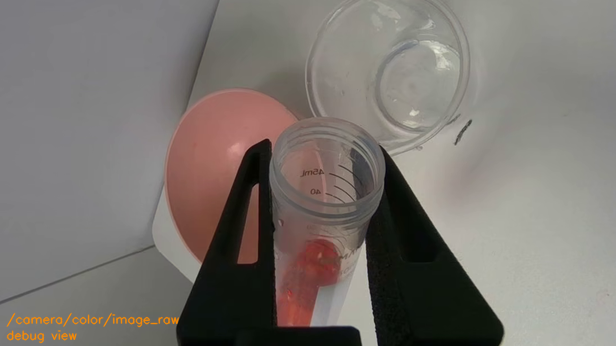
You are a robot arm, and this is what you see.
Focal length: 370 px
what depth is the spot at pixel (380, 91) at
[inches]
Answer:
The spot at pixel (380, 91) sits about 11.1 inches away.
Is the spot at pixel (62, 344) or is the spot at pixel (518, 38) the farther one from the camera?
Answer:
The more distant is the spot at pixel (62, 344).
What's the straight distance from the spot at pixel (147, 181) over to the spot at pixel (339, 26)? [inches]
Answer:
About 11.2 inches apart.
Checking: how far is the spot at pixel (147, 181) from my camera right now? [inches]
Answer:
Looks like 15.1 inches.
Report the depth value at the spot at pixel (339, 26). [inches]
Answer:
Approximately 7.6 inches.
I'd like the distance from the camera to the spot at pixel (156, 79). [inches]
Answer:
I'd say 12.8 inches.
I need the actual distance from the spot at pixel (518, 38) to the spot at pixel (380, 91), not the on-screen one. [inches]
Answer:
Just about 3.7 inches.
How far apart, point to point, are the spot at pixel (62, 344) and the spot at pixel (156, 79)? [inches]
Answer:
That's roughly 12.6 inches.
